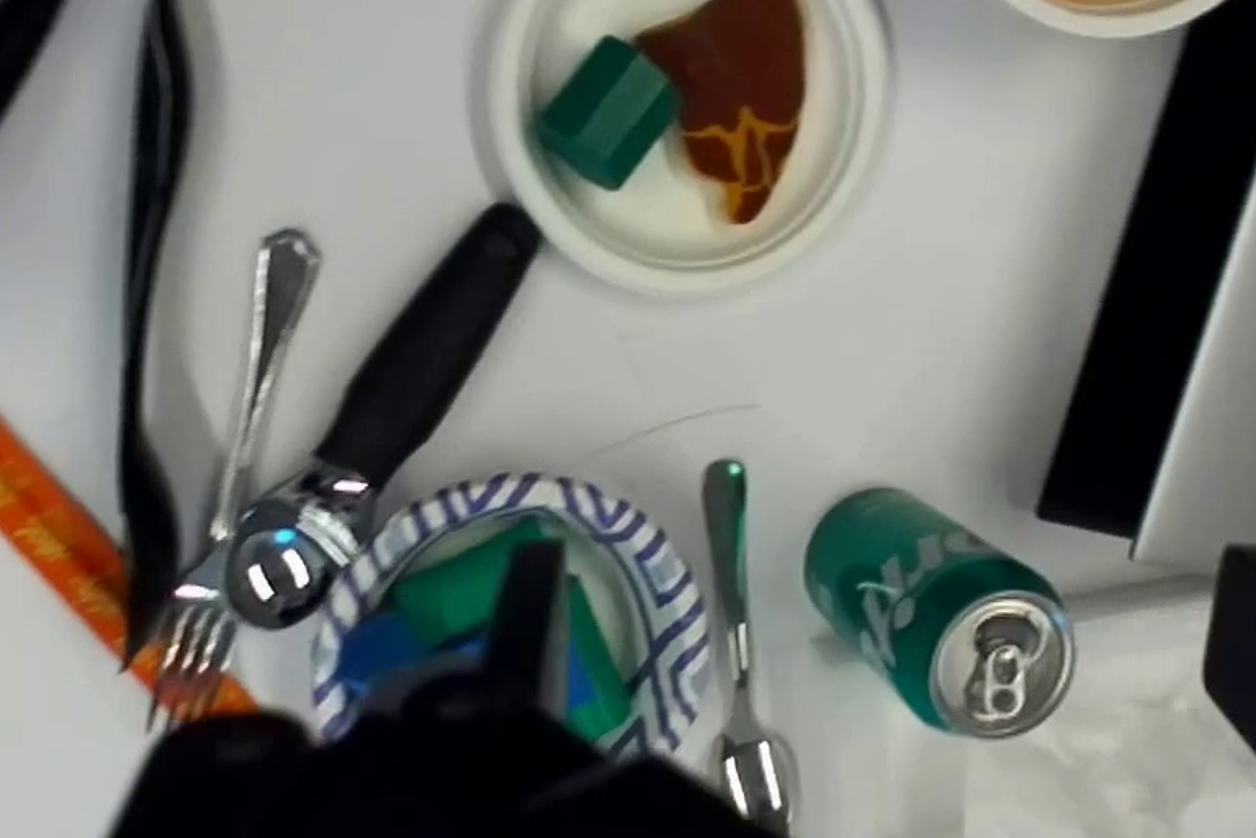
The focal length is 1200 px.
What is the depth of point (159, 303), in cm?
42.8
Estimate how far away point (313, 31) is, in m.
0.420
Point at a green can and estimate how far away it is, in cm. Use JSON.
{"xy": [937, 612], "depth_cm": 40.2}
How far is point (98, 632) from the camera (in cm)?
44.2
